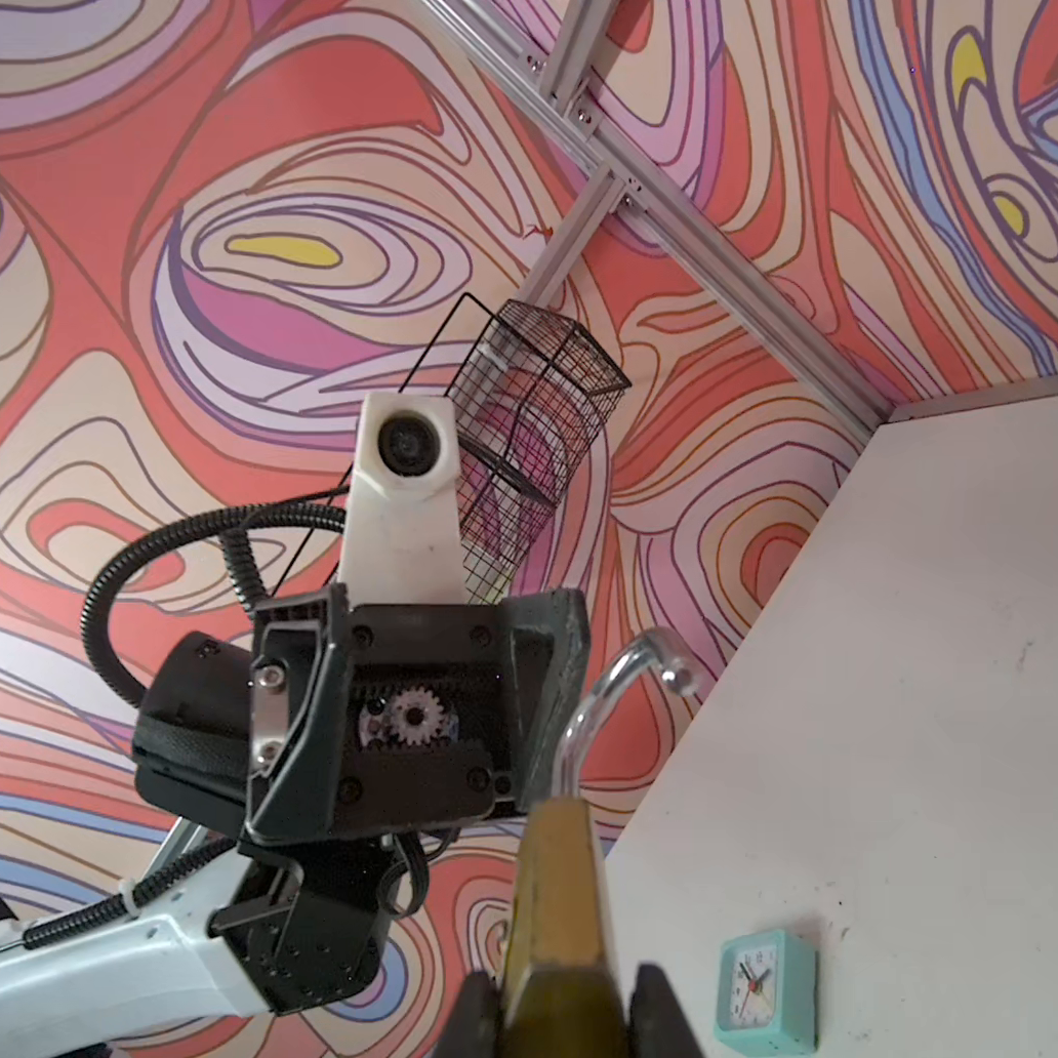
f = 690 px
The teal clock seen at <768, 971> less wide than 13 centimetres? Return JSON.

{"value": true}

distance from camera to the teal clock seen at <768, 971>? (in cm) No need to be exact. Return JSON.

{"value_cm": 44}

